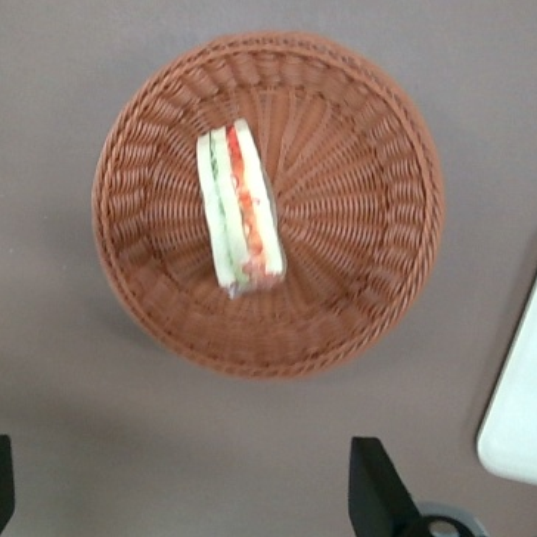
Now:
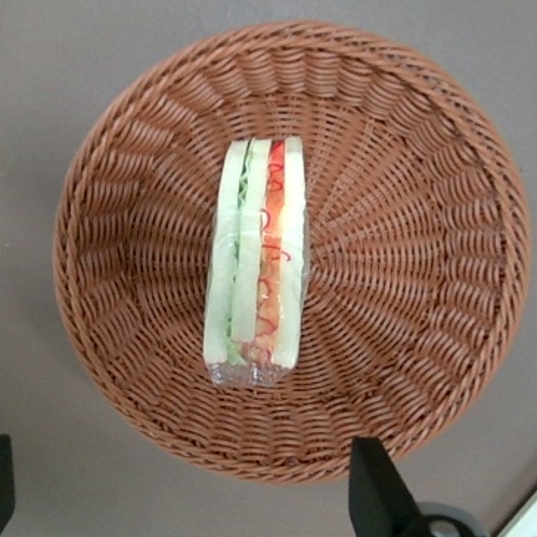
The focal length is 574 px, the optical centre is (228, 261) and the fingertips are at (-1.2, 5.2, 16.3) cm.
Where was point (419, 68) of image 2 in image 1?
[308, 43]
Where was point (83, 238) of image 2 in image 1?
[116, 239]
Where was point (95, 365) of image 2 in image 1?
[153, 327]
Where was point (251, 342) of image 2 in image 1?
[247, 262]
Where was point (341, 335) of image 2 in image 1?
[325, 252]
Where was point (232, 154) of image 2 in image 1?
[200, 145]
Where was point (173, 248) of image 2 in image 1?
[182, 228]
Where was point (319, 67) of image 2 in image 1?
[239, 65]
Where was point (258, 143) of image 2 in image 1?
[216, 132]
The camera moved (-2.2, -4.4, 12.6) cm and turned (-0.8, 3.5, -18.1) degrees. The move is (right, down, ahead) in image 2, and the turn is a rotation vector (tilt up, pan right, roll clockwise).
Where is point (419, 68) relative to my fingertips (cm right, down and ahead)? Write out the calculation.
In image 1: (308, 43)
Lens distortion: small
Without the rotation = (308, 43) rotated by (0.8, -3.5, 18.1) degrees = (338, 66)
Disparity in x = 338 - 419 = -81 px
Pixels from centre = 338 - 228 = 110 px
Depth = (focal length × move right - pixels from centre × move ahead) / disparity = (574 × (-2.2) - 110 × 12.6) / (-81) = (-1262.8 - 1386) / (-81) = -2648.8 / (-81) = 32.7 cm
Right of the camera ≈ 11.0 cm
Down from the camera ≈ -11.1 cm
From the fingertips = (right, down, depth) - fingertips = (11.0, -11.1, 32.7) - (-1.2, 5.2, 16.3) = (12.2, -16.3, 16.4) cm
Would closing now pinch that exact spot? no
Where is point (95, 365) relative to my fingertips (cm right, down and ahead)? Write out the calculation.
In image 1: (153, 327)
Lens distortion: small
Without the rotation = (153, 327) rotated by (0.8, -3.5, 18.1) degrees = (102, 287)
Disparity in y = 287 - 365 = -78 px
Pixels from centre = 287 - 261 = 26 px
Depth = (focal length × move down - pixels from centre × move ahead) / disparity = (574 × (-4.4) - 26 × 12.6) / (-78) = (-2525.6 - 327.6) / (-78) = -2853.2 / (-78) = 36.6 cm
Right of the camera = (x - centre x) × depth / focal length = (95 - 228) × 36.6 / 574 = -8.5 cm
Down from the camera = (y - centre y) × depth / focal length = (365 - 261) × 36.6 / 574 = 6.6 cm
From the fingertips = (right, down, depth) - fingertips = (-8.5, 6.6, 36.6) - (-1.2, 5.2, 16.3) = (-7.3, 1.4, 20.3) cm
Would closing now pinch that exact spot? no
